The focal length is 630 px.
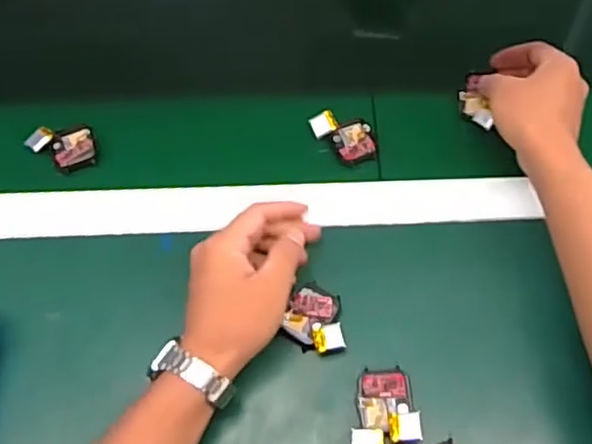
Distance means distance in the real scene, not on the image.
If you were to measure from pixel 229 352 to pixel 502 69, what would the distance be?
338 mm

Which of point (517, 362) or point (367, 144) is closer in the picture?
point (517, 362)

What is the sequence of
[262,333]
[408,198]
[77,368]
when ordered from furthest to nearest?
1. [408,198]
2. [77,368]
3. [262,333]

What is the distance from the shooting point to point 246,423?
44.9 centimetres

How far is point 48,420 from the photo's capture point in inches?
18.10

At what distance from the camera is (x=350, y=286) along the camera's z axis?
497 mm

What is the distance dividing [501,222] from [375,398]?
17.7 cm

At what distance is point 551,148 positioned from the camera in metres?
0.44

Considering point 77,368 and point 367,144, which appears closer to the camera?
point 77,368

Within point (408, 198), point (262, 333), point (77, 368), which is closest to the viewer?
point (262, 333)

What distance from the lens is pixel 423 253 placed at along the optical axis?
51.0 cm

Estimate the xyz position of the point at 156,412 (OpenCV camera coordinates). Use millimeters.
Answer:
(-84, 116, 400)

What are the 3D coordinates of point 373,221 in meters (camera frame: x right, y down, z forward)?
(0.065, -0.001, 0.517)

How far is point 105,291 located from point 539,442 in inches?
13.44

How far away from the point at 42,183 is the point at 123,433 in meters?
0.25

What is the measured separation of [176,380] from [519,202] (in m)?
0.30

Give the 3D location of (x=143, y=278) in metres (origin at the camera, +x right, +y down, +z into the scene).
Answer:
(-0.120, 0.045, 0.517)

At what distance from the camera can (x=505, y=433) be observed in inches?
17.37

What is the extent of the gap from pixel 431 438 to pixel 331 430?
71mm

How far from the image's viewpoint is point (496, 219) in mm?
503

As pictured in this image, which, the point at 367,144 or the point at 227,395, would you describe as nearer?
the point at 227,395

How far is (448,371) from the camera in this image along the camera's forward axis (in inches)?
18.49

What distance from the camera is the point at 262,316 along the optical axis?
42.2 cm
